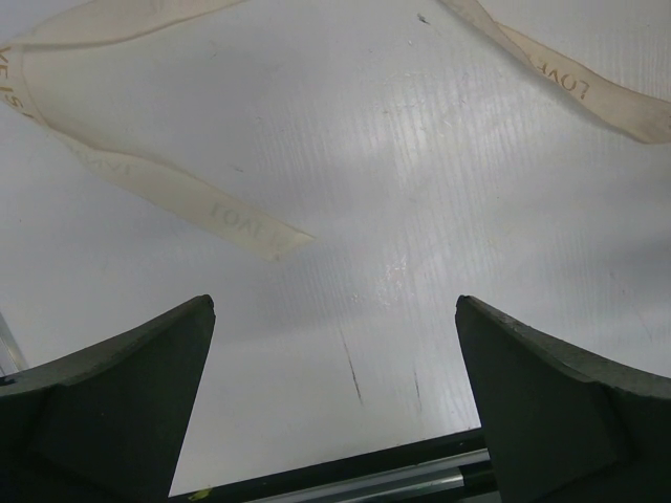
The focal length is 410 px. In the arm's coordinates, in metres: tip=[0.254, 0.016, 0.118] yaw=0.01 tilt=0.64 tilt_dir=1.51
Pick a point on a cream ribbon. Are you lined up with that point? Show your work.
Cream ribbon: pixel (101, 21)
Spot straight below the gripper: (327, 242)
Error right in the picture ~ -0.119 m
Error up in the picture ~ 0.121 m
Picture right, in the arm's axes = (cos(yaw), sin(yaw)) = (cos(0.01), sin(0.01)) = (1.000, 0.010)
Picture up, in the arm's axes = (-sin(yaw), cos(yaw)) = (-0.010, 1.000)
Move = error right * picture right + error up * picture up = -0.119 * (1.000, 0.010) + 0.121 * (-0.010, 1.000) = (-0.120, 0.120) m
Target = tip + move = (0.254, 0.016) + (-0.120, 0.120) = (0.134, 0.136) m
Length of the move = sqrt((-0.120)**2 + 0.120**2) = 0.170 m
Lined up (within 0.02 m)? 0.170 >= 0.02, so no
